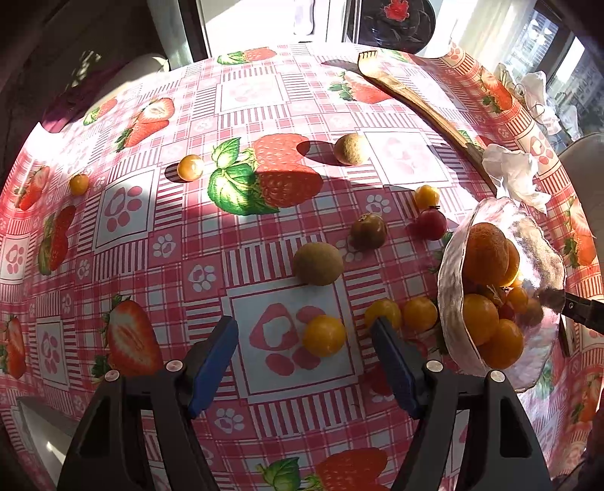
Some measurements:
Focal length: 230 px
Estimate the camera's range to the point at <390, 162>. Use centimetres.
17.7 centimetres
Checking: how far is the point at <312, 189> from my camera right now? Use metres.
0.165 metres
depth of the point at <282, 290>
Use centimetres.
14.2 centimetres
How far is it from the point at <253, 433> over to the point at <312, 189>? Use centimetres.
17.2 centimetres
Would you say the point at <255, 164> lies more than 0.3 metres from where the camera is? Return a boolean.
False
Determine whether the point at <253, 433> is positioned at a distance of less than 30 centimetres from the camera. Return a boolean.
True
